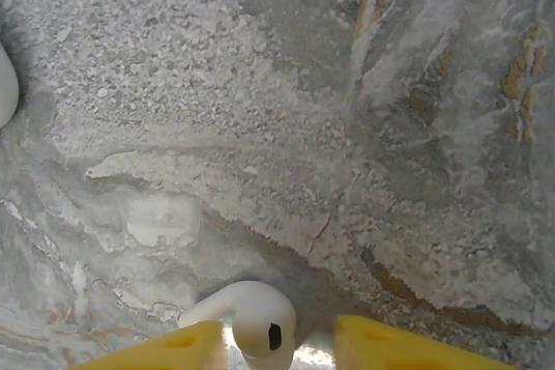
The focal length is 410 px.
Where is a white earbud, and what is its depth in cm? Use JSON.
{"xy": [263, 315], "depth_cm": 9.5}
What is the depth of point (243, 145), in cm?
9.9
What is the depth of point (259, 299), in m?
0.10
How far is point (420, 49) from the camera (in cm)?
8.3
